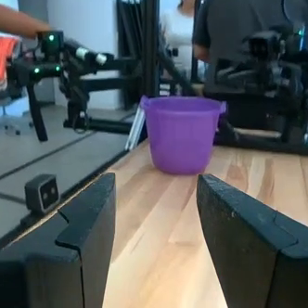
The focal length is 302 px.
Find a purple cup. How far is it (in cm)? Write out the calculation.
Pixel: (179, 133)
Endpoints: (148, 135), (214, 135)
Span in pixels = 214 - 148 = 66 px
True span ~ 12.7 cm
Distance = focal length * true span / span in pixels = 302 * 12.7 / 66 = 58.1 cm
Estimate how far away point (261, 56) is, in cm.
59.5
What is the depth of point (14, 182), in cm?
277.2
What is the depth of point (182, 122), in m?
0.532
